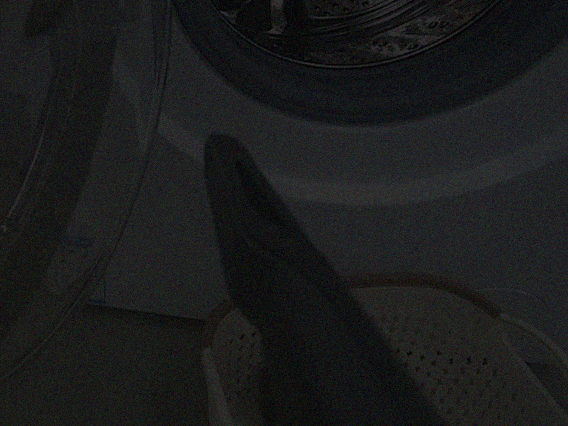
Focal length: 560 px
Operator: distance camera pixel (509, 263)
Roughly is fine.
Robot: 64 centimetres.
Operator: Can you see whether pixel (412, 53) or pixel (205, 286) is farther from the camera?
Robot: Pixel (205, 286).
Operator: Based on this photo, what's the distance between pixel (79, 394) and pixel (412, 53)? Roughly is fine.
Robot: 50 centimetres.
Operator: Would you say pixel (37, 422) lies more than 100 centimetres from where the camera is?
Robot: No.
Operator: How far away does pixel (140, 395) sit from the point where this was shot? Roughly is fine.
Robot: 65 centimetres.
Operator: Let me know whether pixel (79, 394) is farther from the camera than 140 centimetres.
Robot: No.
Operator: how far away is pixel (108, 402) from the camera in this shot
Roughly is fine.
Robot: 64 centimetres.
